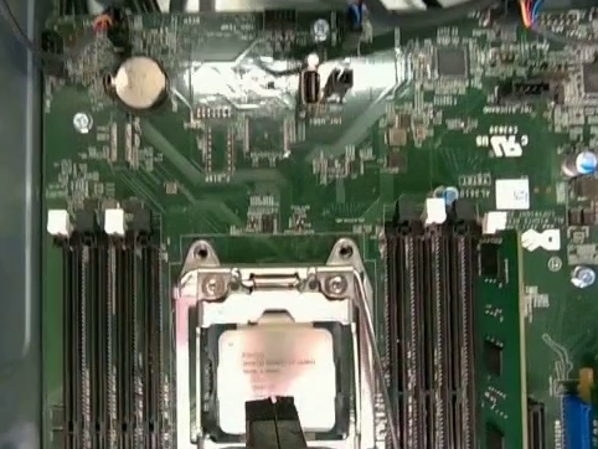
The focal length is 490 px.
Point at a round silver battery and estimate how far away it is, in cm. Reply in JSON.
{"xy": [140, 81], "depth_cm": 18.9}
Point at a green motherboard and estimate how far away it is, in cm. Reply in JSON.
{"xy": [345, 164], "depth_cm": 19.3}
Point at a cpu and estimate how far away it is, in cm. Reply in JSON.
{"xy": [277, 368], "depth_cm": 18.1}
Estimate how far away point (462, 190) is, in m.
0.192
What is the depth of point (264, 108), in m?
0.194
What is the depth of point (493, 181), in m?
0.192
